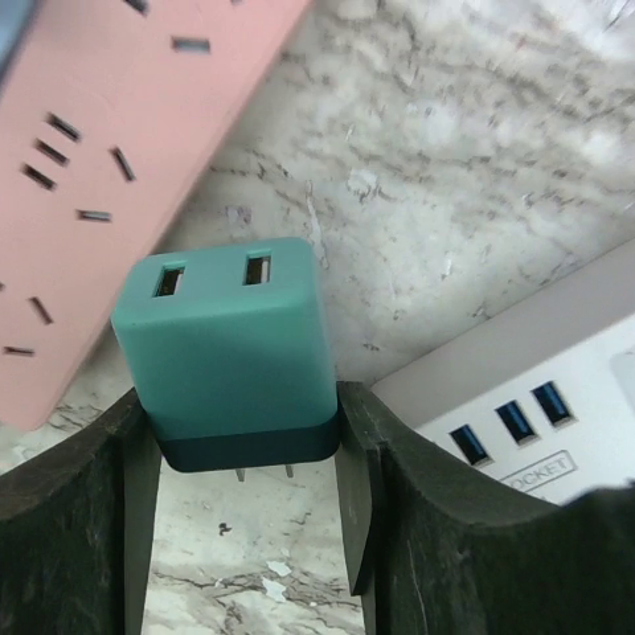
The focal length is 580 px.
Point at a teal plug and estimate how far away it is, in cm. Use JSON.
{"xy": [217, 320], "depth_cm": 10.5}
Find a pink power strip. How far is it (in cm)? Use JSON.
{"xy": [135, 73], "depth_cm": 11.5}
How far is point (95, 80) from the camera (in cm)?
11.6
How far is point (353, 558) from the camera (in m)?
0.11
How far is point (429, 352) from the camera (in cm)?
16.4
